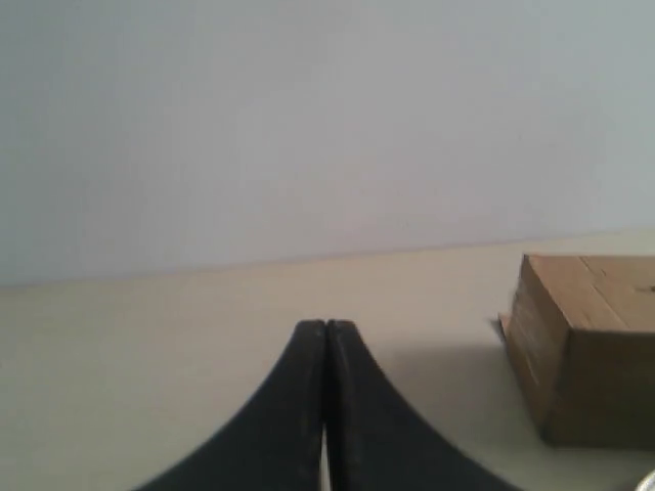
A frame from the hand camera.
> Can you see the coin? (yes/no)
No.
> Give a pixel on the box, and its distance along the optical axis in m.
<588, 349>, 0.349 metres
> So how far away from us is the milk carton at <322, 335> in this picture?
Milk carton not found.
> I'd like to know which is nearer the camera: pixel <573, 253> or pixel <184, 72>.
Pixel <184, 72>.
